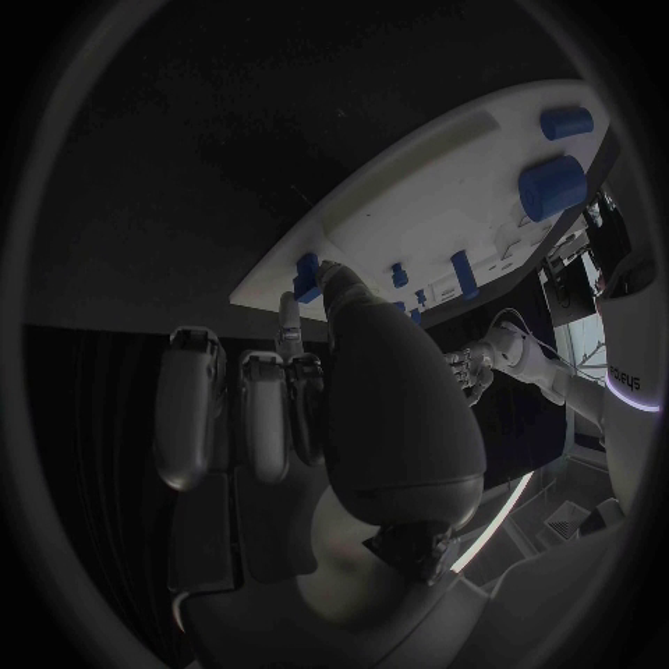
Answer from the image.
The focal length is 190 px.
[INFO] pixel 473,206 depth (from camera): 9.6cm
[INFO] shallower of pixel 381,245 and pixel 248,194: pixel 248,194
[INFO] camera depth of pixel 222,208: 8.7cm
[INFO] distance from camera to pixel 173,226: 8.1cm
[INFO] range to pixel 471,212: 10.1cm
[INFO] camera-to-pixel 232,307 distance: 18.6cm
